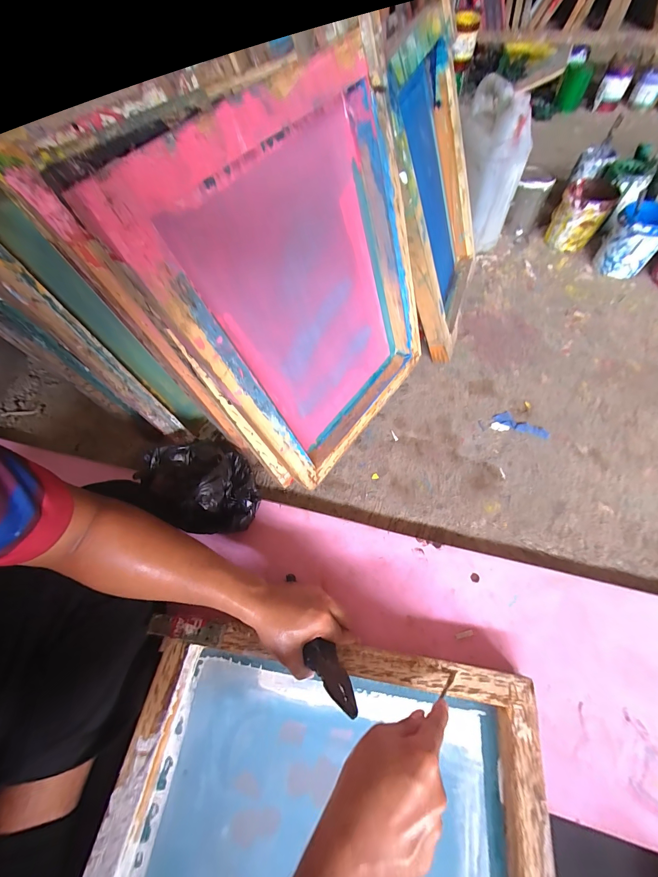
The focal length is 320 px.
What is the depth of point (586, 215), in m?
0.82
